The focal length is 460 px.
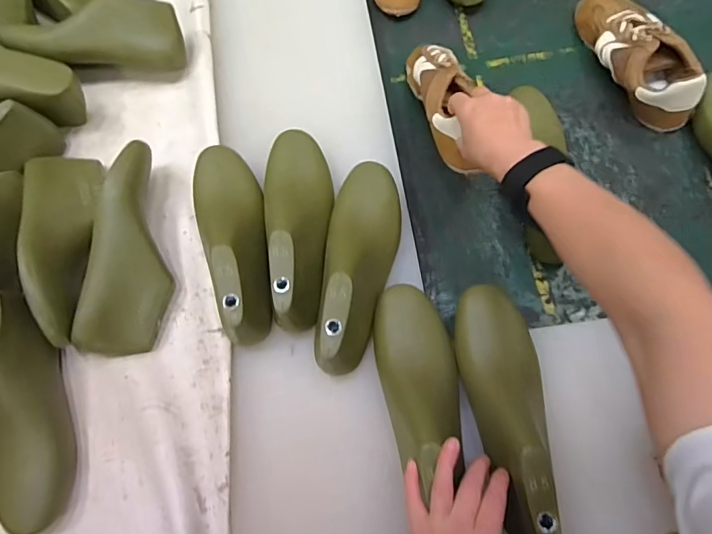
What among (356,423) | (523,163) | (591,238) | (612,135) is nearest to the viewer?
(591,238)

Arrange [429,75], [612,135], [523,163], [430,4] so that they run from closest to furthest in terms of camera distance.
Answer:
[523,163] < [429,75] < [612,135] < [430,4]

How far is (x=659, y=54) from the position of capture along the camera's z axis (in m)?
0.63

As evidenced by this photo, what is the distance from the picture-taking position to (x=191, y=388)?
1.710 feet

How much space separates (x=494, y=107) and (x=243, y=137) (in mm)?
330

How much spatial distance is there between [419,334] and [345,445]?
154 mm

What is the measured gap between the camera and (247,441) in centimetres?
49.7

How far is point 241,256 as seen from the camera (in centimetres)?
48.6

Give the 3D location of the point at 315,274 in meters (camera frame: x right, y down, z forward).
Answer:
(-0.047, 0.009, 0.525)

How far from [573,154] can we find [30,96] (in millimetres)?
721

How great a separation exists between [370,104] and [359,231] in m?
0.22

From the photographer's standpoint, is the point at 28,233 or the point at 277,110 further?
the point at 277,110

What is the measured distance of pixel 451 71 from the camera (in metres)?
0.57

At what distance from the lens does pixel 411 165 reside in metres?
0.65

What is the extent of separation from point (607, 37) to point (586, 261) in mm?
493

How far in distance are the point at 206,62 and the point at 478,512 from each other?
0.66 metres

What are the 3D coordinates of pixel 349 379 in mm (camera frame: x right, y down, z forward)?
(-7, 130, 529)

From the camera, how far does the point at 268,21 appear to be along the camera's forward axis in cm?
69.1

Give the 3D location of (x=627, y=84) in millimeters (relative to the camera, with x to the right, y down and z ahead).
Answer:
(376, -253, 634)

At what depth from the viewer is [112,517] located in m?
0.48

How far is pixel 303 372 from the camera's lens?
20.71 inches

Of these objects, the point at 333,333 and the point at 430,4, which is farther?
the point at 430,4

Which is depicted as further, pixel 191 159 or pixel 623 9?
pixel 623 9
